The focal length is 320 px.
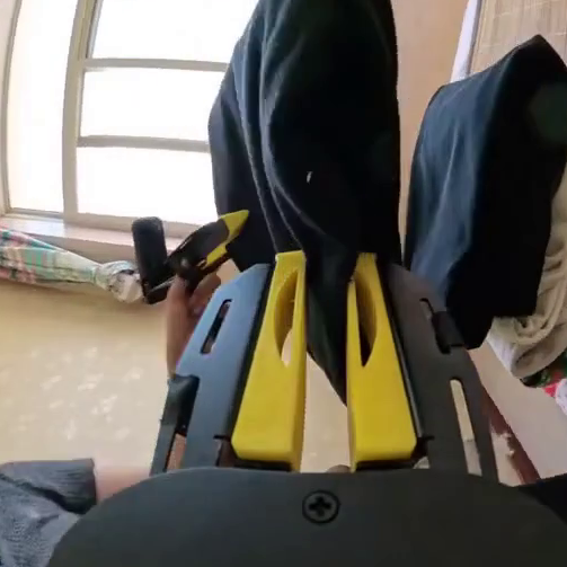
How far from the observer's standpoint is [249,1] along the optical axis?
3.730 feet

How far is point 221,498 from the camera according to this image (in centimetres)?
4.9

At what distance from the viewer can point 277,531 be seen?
1.73 inches

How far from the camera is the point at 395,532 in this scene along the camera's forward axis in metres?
0.041

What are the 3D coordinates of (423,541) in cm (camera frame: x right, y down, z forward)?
(2.1, 4.3, 3.9)

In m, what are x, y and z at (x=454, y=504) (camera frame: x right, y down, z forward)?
(0.028, 0.039, 0.042)

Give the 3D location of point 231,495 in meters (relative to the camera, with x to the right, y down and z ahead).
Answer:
(-0.010, 0.037, 0.049)

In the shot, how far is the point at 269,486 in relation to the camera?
5.0cm

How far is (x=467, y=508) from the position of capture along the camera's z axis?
4.1 centimetres

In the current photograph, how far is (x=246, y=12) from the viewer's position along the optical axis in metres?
1.165

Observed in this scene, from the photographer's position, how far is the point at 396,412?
0.066 m

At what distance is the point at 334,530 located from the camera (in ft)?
0.141
